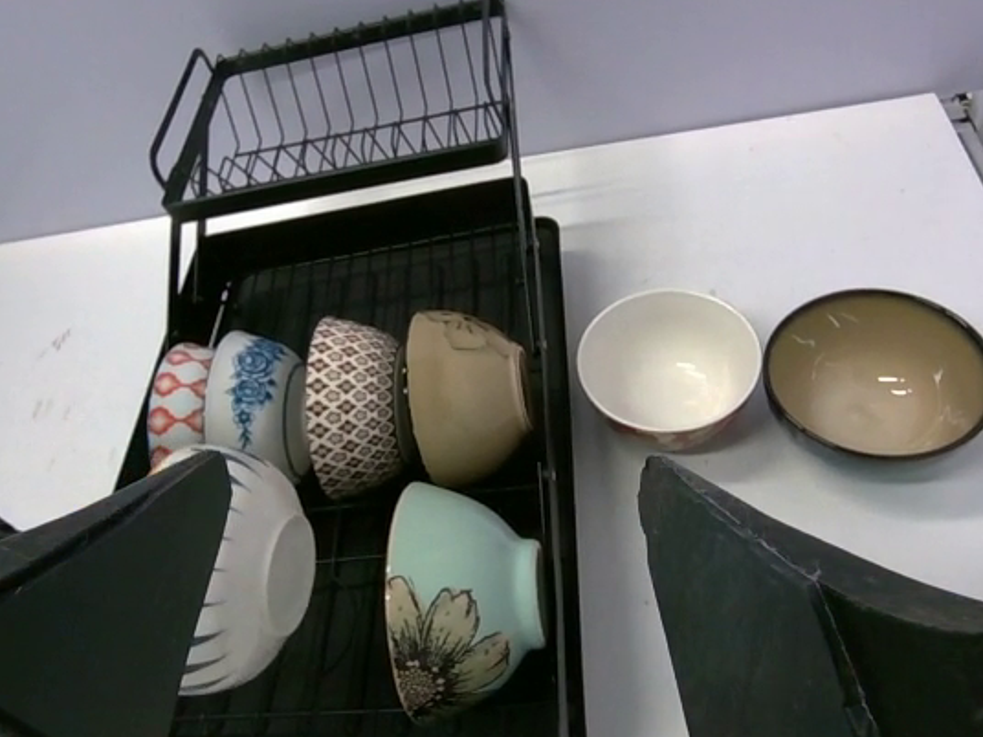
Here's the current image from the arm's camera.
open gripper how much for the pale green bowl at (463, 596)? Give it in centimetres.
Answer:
7.3 centimeters.
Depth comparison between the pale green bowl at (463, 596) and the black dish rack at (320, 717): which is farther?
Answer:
The black dish rack.
